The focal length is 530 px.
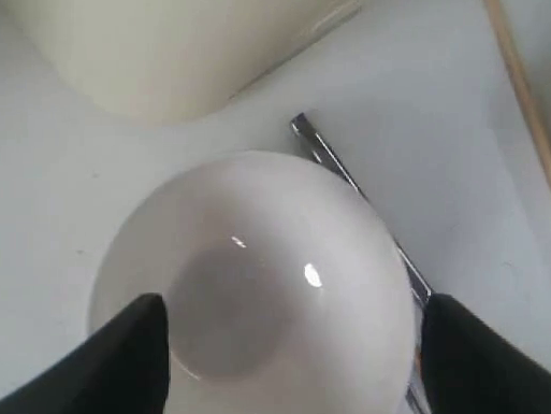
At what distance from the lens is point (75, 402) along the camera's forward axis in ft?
0.251

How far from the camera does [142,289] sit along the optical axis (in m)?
0.211

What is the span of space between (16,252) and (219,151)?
0.090 m

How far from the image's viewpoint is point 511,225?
29.2cm

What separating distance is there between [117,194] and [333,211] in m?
0.088

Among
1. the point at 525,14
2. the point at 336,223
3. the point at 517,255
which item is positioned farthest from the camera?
the point at 525,14

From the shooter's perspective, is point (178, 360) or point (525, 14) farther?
point (525, 14)

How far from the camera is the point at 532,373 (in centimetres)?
8.4

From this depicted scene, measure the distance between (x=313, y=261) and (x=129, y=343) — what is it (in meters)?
0.125

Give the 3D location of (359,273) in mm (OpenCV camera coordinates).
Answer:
(32, 25, 200)

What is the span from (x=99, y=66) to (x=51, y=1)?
0.076 feet

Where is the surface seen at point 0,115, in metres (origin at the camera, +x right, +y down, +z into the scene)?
(-0.105, -0.035, 0.206)

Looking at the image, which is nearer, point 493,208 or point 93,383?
point 93,383

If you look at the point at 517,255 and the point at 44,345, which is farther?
the point at 517,255

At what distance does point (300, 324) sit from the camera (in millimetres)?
225

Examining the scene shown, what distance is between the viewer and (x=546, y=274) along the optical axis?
29.1 cm

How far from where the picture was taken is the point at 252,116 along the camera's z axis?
9.73 inches

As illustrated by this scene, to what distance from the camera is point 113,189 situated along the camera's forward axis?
0.709 ft

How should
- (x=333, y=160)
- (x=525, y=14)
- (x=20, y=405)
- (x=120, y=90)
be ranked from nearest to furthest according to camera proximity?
(x=20, y=405) → (x=120, y=90) → (x=333, y=160) → (x=525, y=14)

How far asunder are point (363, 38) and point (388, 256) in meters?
0.143

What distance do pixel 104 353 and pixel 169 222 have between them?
132mm

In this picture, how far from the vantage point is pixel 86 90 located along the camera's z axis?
0.195m

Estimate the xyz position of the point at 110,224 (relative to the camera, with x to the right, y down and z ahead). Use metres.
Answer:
(-0.066, 0.007, 0.213)
